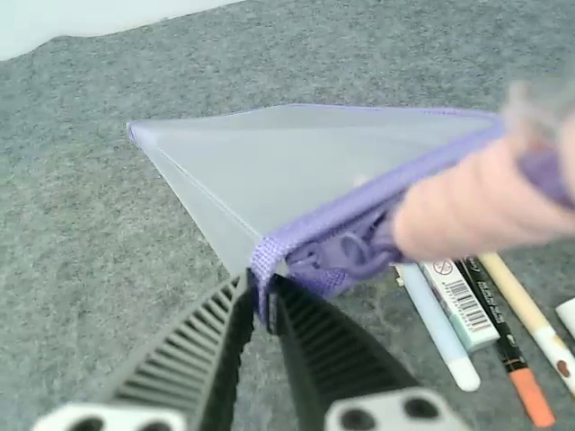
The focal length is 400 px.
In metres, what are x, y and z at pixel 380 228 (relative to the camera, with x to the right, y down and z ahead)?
(0.030, 0.004, 0.128)

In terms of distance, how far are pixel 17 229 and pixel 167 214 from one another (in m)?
0.11

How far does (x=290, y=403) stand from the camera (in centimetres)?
21.0

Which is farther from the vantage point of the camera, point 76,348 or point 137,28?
point 137,28

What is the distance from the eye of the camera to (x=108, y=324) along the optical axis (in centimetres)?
24.3

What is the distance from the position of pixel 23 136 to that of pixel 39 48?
12.9 cm

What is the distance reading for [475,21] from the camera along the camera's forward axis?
37.9 centimetres

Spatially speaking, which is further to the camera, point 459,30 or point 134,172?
point 459,30

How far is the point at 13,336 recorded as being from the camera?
0.24m

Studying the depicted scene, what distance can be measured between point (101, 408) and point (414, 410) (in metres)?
0.06

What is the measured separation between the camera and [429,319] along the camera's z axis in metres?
0.22

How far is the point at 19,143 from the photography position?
338 millimetres

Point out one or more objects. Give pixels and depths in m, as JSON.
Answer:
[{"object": "stationery", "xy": [460, 303], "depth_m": 0.217}]

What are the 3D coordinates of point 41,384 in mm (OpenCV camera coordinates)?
(-136, 94, 226)

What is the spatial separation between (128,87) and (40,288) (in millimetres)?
196

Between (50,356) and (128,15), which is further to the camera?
(128,15)

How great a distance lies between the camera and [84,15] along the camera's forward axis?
408mm

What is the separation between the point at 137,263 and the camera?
10.42 inches
